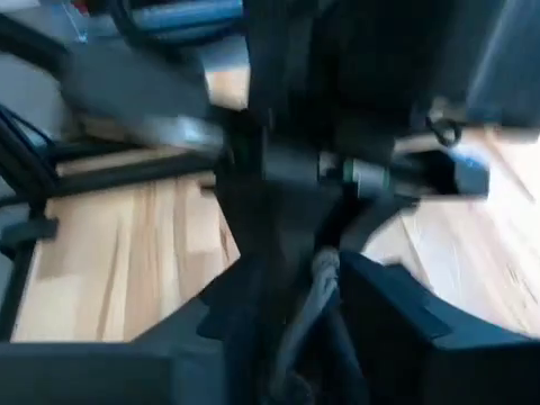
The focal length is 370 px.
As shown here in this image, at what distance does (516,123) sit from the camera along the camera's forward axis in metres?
0.105

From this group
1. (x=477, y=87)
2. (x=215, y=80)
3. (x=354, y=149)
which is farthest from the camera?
(x=215, y=80)

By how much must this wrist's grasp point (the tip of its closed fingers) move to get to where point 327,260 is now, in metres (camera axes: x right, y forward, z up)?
(0.012, 0.033, -0.004)

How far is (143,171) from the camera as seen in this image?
38.4 cm

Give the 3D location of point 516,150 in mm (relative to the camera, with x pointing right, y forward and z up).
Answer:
(264, 387, 56)

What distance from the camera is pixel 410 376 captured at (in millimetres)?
65

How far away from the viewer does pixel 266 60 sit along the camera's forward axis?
0.398 feet

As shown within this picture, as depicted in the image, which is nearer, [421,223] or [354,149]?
[354,149]

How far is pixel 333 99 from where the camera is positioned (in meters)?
0.123

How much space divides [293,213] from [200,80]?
55 mm

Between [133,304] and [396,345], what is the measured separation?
0.957 ft

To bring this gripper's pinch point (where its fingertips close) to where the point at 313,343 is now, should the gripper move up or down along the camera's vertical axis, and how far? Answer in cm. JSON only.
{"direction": "down", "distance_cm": 3.1}

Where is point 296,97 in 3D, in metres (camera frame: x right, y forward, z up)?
(0.009, 0.119, 0.034)

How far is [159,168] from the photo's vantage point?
0.385 metres

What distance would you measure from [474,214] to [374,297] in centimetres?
31.6

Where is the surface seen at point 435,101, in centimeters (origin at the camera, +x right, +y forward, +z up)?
(4.4, 9.6, 2.7)

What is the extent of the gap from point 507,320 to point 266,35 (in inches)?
11.44

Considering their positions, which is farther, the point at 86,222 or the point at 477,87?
the point at 86,222

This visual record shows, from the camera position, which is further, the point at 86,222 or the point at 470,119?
the point at 86,222

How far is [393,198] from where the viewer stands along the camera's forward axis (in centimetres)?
14.7

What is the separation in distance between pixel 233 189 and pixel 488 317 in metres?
0.260

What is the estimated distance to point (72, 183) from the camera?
37.2 cm

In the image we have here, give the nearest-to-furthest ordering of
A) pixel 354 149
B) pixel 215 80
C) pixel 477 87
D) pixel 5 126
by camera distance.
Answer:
pixel 477 87
pixel 354 149
pixel 5 126
pixel 215 80

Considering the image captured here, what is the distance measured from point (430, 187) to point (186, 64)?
117 millimetres

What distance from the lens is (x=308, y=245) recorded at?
0.140 m

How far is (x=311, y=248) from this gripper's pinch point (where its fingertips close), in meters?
0.032

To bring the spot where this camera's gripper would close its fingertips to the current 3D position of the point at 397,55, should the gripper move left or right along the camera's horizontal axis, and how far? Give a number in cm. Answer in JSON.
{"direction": "right", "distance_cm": 2.5}
